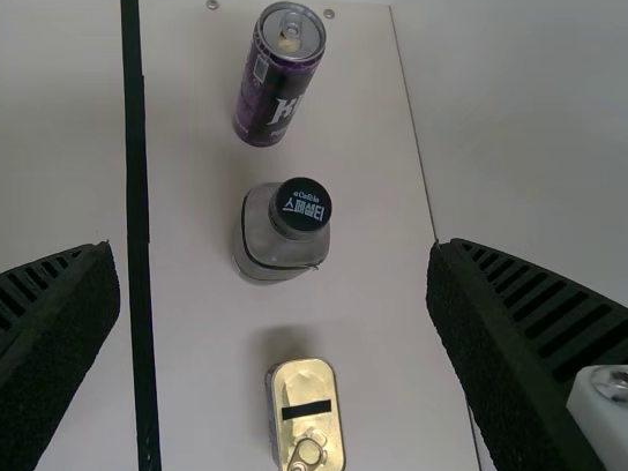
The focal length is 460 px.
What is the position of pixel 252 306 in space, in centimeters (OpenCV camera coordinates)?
(-5.9, 6.8, 43.4)

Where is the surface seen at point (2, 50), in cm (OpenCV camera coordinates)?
(-30.3, -18.0, 42.7)

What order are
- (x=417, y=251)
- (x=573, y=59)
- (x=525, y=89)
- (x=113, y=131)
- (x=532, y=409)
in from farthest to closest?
(x=417, y=251) → (x=113, y=131) → (x=525, y=89) → (x=573, y=59) → (x=532, y=409)

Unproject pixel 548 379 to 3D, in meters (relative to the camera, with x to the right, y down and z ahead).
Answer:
(0.036, 0.022, 0.069)

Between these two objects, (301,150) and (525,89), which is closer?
(525,89)

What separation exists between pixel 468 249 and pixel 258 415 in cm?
35.4

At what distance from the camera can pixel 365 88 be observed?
534mm

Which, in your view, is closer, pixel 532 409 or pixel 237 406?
pixel 532 409

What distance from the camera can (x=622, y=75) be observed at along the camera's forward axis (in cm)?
30.4

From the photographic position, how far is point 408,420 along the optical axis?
44.9 cm

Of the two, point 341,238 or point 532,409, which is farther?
point 341,238

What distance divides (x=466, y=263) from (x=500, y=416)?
3.3 centimetres

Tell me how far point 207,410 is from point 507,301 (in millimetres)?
367

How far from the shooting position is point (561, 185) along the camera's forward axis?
1.171 ft

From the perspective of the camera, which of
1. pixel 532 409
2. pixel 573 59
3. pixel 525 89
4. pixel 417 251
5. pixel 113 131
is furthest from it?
pixel 417 251

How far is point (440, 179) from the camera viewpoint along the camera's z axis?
1.647 feet

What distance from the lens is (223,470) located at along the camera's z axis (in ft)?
1.289

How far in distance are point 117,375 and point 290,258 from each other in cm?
19.4

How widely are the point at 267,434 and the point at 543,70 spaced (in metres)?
0.389

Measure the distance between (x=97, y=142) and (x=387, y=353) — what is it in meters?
0.353

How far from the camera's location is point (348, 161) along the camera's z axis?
1.650 feet

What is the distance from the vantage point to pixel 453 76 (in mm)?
470

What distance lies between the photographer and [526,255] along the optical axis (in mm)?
395
